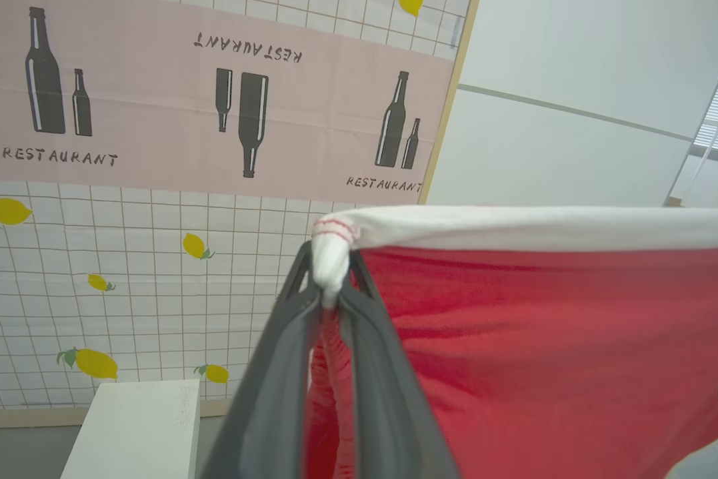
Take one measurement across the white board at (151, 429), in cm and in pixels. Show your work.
Physical span ≈ 22.8 cm
Edge pixels: (81, 429), (198, 429)
Span in pixels = 198 - 81 = 117 px
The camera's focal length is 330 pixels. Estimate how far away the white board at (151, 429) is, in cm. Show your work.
Distance = focal length · physical span / span in pixels = 330 · 22.8 / 117 = 64.3 cm
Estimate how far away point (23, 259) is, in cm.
56.4
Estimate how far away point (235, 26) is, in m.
0.51
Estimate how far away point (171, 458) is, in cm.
59.2
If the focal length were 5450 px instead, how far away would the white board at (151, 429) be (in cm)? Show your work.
Distance = focal length · physical span / span in pixels = 5450 · 22.8 / 117 = 1062.1 cm
